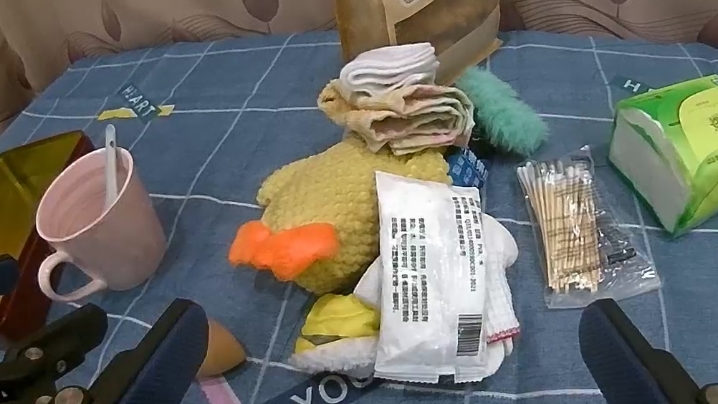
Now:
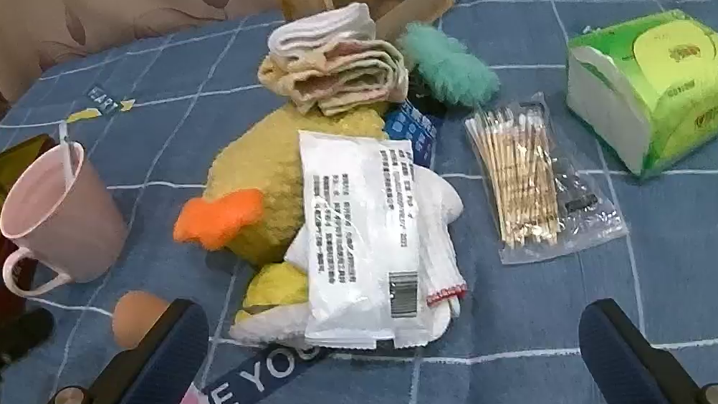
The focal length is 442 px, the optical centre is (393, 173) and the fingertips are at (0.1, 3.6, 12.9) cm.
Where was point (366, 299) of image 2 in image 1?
[436, 338]
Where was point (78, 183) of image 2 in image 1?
[126, 192]
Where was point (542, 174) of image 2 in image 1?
[588, 226]
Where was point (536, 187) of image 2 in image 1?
[581, 238]
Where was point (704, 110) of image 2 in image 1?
out of view
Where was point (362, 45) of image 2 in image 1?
[437, 91]
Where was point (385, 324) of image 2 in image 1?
[449, 361]
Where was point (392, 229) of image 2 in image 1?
[463, 274]
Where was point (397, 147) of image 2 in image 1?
[467, 194]
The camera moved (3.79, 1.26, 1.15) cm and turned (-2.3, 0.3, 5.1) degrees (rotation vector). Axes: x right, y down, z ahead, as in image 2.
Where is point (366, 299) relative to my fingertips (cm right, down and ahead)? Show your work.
In image 1: (436, 338)
Lens distortion: small
Without the rotation = (436, 338) rotated by (2.3, -0.3, -5.1) degrees = (447, 314)
Parallax in x = 447 - 366 = 81 px
Pixels from centre = 447 - 393 = 54 px
Depth = (focal length * move right - pixels from centre * move ahead) / parallax = (442 * 3.79 - 54 * 1.15) / 81 = (1675.18 - 62.1) / 81 = 1613.08 / 81 = 19.9 cm
Right of the camera: about -1.3 cm
Down from the camera: about 5.9 cm
From the fingertips = (right, down, depth) - fingertips = (-1.3, 5.9, 19.9) - (0.1, 3.6, 12.9) = (-1.4, 2.3, 7.0) cm
Between the fingers? no
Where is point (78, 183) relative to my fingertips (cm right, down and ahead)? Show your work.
In image 1: (126, 192)
Lens distortion: too large to triangulate
Depth by eye: about 25.6 cm
Right of the camera: about -22.4 cm
Down from the camera: about 0.7 cm
From the fingertips = (right, down, depth) - fingertips = (-22.4, 0.7, 25.6) - (0.1, 3.6, 12.9) = (-22.5, -2.9, 12.7) cm
Between the fingers? no
